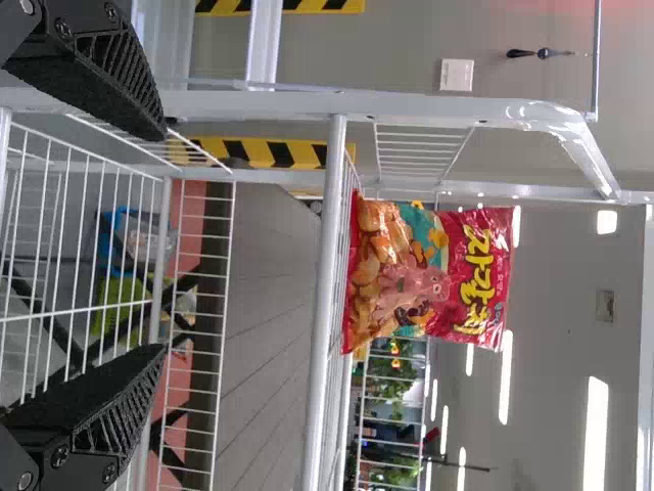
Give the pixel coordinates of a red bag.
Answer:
(480, 276)

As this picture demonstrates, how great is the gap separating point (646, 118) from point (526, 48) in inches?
19.01

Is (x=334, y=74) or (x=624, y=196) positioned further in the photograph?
(x=334, y=74)

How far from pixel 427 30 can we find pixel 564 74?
20.96 inches

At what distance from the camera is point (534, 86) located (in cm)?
147.4

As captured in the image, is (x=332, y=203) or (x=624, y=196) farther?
(x=624, y=196)

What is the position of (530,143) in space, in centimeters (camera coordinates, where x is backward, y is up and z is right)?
(-146.3, 36.0, 75.1)

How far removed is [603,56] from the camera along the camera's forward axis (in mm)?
1442

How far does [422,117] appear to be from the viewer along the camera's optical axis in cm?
26.9

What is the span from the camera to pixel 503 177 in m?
1.52

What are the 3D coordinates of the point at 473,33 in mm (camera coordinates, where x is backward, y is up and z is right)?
(-1525, 799, 565)

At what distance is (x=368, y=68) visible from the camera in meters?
1.58

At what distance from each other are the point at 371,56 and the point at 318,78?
0.23m

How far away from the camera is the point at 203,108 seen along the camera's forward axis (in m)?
0.29

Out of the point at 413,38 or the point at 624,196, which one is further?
the point at 413,38

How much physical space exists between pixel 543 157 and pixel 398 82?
609mm

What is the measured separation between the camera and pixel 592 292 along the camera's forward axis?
2.28 meters

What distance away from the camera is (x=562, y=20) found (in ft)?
4.84
